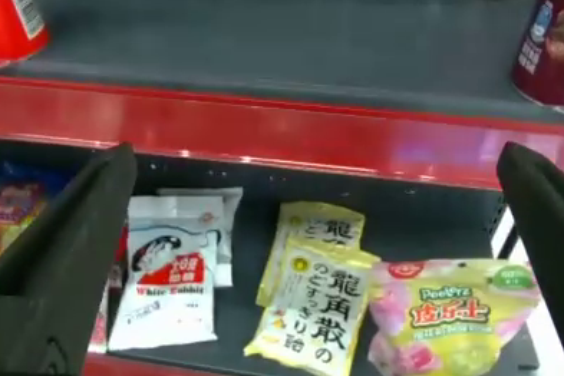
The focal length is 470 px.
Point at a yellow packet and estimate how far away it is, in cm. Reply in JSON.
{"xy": [306, 335], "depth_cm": 59.8}
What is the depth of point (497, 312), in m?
0.492
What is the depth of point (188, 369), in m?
0.592
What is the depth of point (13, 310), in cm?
7.2
